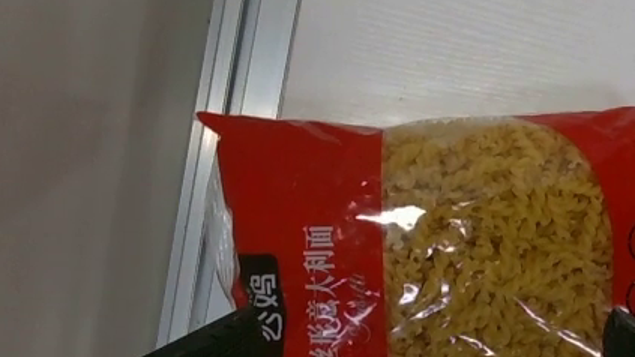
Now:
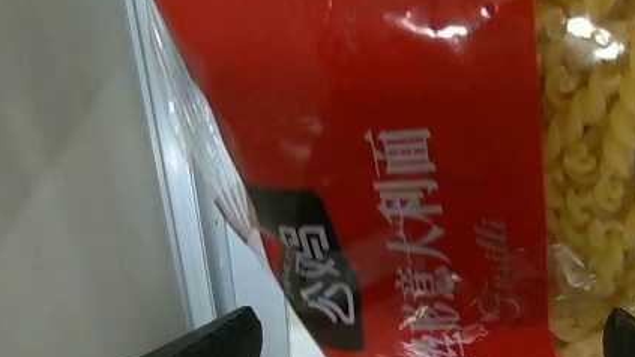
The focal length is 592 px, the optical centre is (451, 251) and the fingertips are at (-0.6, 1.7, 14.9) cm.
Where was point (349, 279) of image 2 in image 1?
[281, 309]
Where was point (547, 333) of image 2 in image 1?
[385, 355]
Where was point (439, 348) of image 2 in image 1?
out of view
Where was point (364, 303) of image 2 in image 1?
[287, 325]
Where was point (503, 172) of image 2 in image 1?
[364, 249]
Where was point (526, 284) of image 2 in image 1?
[373, 316]
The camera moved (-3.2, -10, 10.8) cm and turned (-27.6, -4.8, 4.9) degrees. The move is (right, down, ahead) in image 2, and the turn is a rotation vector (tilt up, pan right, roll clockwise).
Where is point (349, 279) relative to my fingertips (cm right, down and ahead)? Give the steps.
In image 1: (281, 309)
Lens distortion: small
Corrected for the turn = (281, 309) rotated by (27.6, 4.8, -4.9) degrees = (318, 27)
Parallax in y = 27 - 279 = -252 px
Pixels from centre = 27 - 251 = -224 px
Depth = (focal length * move down - pixels from centre * move ahead) / parallax = (592 * (-10) - (-224) * 10.8) / (-252) = (-5920 - (-2419.2)) / (-252) = -3500.8 / (-252) = 13.9 cm
Right of the camera = (x - centre x) * depth / focal length = (349 - 451) * 13.9 / 592 = -2.4 cm
Down from the camera = (y - centre y) * depth / focal length = (279 - 251) * 13.9 / 592 = 0.7 cm
Offset = (right, down, depth) - fingertips = (-2.4, 0.7, 13.9) - (-0.6, 1.7, 14.9) = (-1.8, -1.0, -1.0) cm
If I closed now, would that point be between the fingertips? maybe
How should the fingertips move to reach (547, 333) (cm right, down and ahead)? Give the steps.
In image 1: (385, 355)
Lens distortion: small
Corrected for the turn = (385, 355) rotated by (27.6, 4.8, -4.9) degrees = (431, 67)
Parallax in y = 67 - 333 = -266 px
Pixels from centre = 67 - 251 = -184 px
Depth = (focal length * move down - pixels from centre * move ahead) / parallax = (592 * (-10) - (-184) * 10.8) / (-266) = (-5920 - (-1987.2)) / (-266) = -3932.8 / (-266) = 14.8 cm
Right of the camera = (x - centre x) * depth / focal length = (547 - 451) * 14.8 / 592 = 2.4 cm
Down from the camera = (y - centre y) * depth / focal length = (333 - 251) * 14.8 / 592 = 2.1 cm
Offset = (right, down, depth) - fingertips = (2.4, 2.1, 14.8) - (-0.6, 1.7, 14.9) = (3.0, 0.4, -0.1) cm
If I closed now, would that point be between the fingertips? maybe
